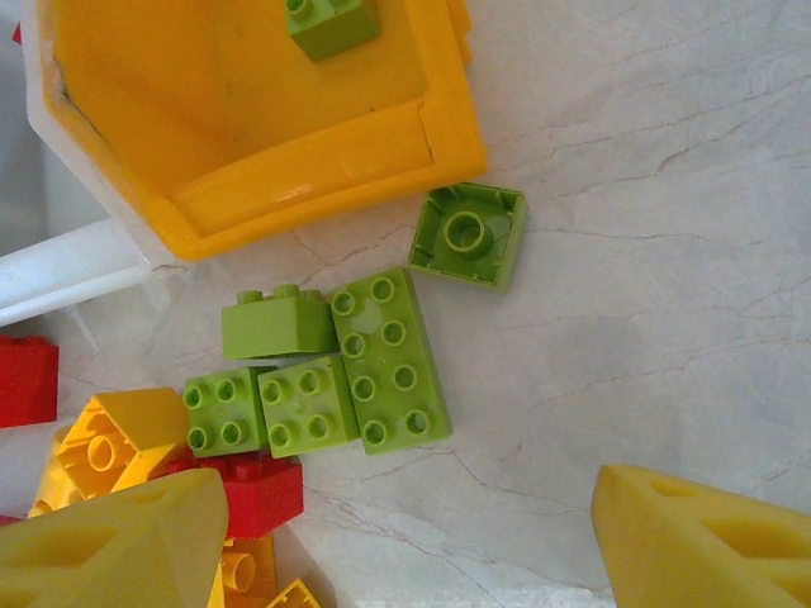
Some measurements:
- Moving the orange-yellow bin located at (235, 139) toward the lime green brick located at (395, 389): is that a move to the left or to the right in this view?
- right
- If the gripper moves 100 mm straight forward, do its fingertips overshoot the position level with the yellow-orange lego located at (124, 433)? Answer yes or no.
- yes
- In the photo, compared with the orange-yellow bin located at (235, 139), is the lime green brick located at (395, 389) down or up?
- down
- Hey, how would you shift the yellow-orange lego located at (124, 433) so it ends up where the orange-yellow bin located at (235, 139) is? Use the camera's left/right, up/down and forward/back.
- right 26 mm, up 118 mm, forward 40 mm
